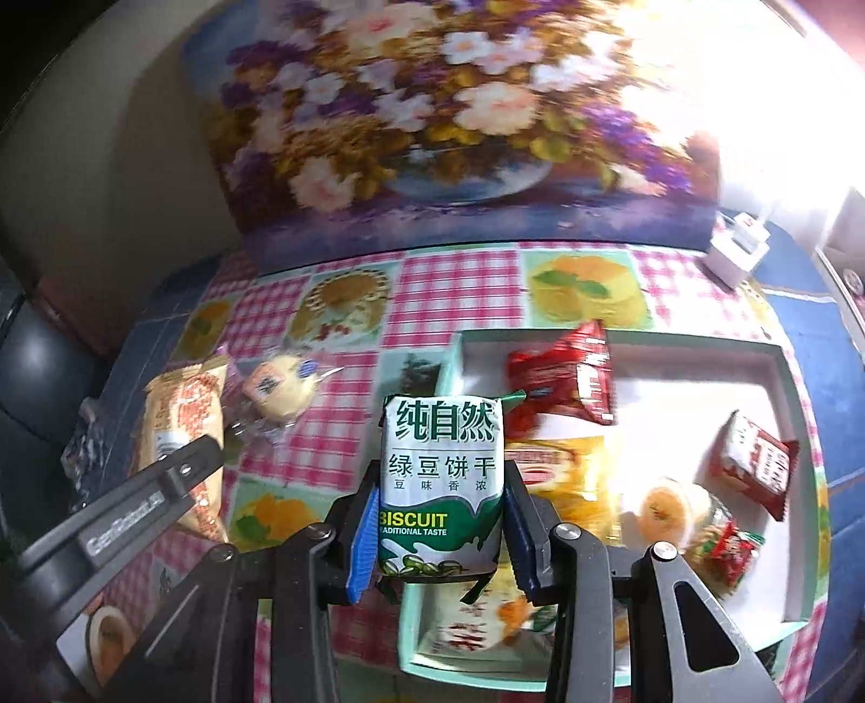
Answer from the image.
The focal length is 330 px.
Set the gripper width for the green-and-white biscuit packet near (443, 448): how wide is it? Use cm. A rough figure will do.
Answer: It's about 4 cm across.
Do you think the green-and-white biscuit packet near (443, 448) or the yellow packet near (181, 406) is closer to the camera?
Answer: The green-and-white biscuit packet, I think.
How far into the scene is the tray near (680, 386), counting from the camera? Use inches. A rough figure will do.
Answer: 8 in.
